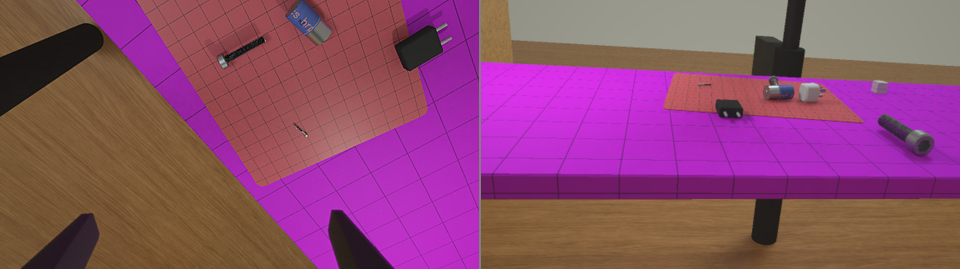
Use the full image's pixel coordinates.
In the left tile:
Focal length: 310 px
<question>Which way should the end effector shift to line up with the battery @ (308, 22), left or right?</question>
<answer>Right, that's it.</answer>
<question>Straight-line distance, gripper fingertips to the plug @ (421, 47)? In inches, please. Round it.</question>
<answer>Roughly 14in.</answer>
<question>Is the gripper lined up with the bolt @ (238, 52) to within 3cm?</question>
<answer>Yep.</answer>
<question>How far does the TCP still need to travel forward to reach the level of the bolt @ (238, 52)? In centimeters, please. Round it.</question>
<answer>Roughly 28cm.</answer>
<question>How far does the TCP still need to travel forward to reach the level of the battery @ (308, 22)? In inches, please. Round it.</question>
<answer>Approximately 11in.</answer>
